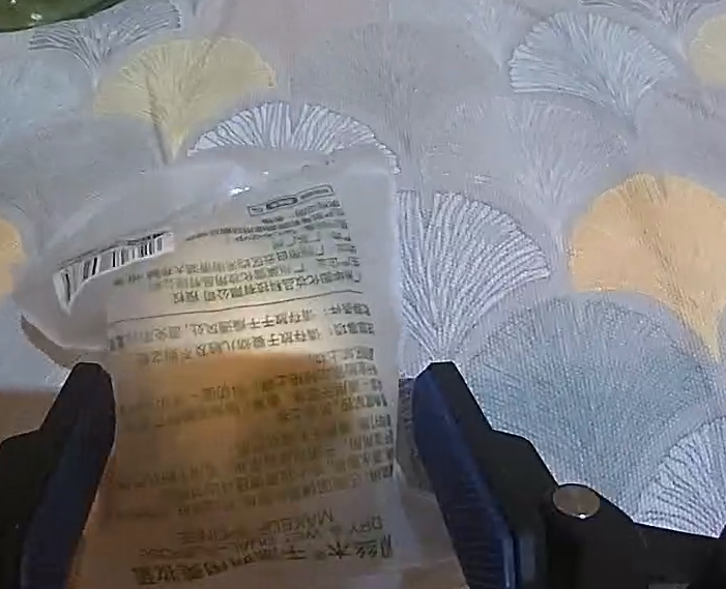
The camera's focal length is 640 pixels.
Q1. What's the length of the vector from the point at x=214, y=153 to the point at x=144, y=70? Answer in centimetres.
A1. 4.9 centimetres

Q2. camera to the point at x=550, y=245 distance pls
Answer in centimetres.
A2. 15.4 centimetres

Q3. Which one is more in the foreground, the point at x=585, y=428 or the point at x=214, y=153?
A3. the point at x=585, y=428

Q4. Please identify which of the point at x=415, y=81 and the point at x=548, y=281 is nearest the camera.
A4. the point at x=548, y=281

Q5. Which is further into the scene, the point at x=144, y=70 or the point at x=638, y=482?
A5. the point at x=144, y=70

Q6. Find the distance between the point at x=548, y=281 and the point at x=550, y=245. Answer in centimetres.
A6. 1.0 centimetres

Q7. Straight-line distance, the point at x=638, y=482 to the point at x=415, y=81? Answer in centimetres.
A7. 12.7 centimetres

